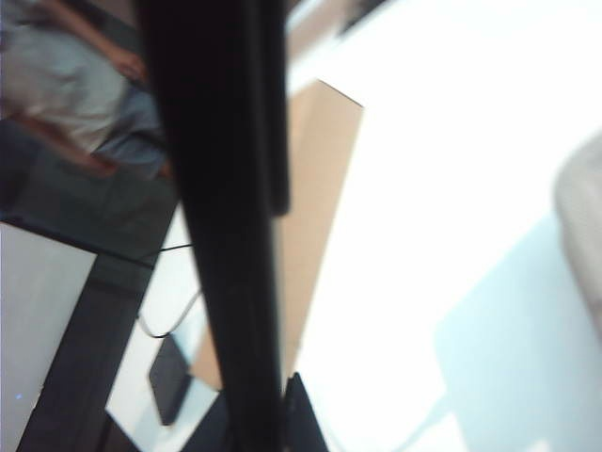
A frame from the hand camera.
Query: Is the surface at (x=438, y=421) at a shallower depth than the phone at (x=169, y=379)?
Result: Yes
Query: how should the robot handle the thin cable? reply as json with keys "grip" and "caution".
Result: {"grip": "light pinch", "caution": "don't yank it or let it snag"}
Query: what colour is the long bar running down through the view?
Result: black
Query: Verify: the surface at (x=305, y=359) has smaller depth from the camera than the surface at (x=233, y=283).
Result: No
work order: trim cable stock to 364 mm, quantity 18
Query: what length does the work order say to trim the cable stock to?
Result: the work order says to trim it to 364 mm.
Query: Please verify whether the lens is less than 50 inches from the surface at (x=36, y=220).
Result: No
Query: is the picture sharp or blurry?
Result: it's pretty blurry, and the bright areas look washed out.
